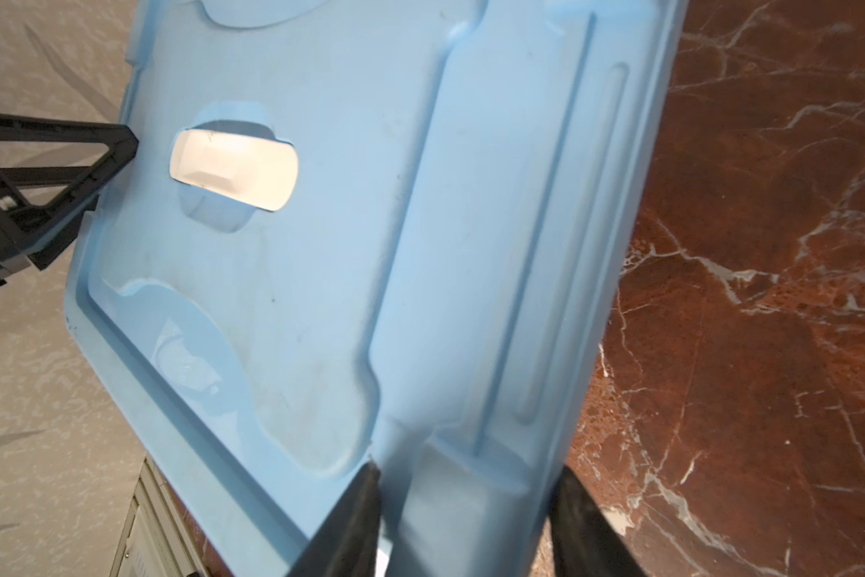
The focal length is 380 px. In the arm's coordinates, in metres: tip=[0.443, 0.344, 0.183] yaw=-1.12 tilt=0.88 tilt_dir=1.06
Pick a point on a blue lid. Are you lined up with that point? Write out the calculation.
Blue lid: pixel (382, 322)
Where the gripper would land if lowered vertically: (455, 480)
Gap right in the image ≈ -0.019 m
Gap up in the image ≈ 0.038 m
Image right, in the arm's axes = (cos(yaw), sin(yaw)) = (cos(-1.12), sin(-1.12)) = (0.436, -0.900)
Image up, in the arm's axes = (-sin(yaw), cos(yaw)) = (0.900, 0.436)
Move = gap right · image right + gap up · image up = -0.019 · (0.436, -0.900) + 0.038 · (0.900, 0.436) = (0.026, 0.034) m
New position = tip + move = (0.443, 0.344) + (0.026, 0.034) = (0.469, 0.378) m
Length of the move = √(0.026² + 0.034²) = 0.043 m
Lined up (within 0.02 m)? 0.043 ≥ 0.02, so no
